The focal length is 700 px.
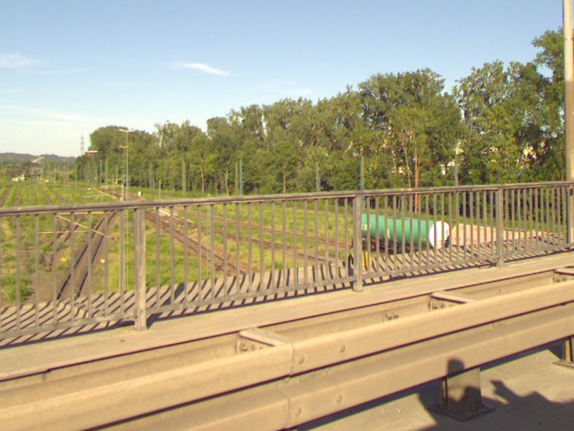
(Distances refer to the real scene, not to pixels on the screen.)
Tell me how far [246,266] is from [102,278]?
14.9 metres

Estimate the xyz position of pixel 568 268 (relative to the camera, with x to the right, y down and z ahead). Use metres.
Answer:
(3.33, 0.58, 8.49)

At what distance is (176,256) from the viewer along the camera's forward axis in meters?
75.1

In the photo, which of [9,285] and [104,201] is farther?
[9,285]

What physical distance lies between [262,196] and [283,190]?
0.23 meters

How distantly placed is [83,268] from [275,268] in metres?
19.1

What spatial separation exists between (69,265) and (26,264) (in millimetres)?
4602

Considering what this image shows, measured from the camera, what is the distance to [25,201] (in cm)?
491

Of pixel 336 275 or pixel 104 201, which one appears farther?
pixel 336 275

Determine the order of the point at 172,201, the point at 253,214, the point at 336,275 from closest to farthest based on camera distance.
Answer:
the point at 172,201, the point at 253,214, the point at 336,275

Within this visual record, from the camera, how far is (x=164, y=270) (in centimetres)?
6419

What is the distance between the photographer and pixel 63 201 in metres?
5.11

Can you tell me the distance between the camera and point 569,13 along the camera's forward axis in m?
10.2

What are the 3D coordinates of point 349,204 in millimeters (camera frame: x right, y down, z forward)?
(625, -111, 7077)

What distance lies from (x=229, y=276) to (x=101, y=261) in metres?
16.8

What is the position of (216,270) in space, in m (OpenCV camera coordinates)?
(-6.63, 4.91, 66.20)

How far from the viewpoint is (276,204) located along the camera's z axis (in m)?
6.43

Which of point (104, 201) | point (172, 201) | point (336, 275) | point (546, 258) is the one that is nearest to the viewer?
point (104, 201)

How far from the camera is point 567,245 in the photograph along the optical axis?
1041 cm

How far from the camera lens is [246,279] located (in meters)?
63.8

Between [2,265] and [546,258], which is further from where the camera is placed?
[2,265]

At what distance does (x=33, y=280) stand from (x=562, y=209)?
58.6 meters

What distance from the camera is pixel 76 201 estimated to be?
515cm
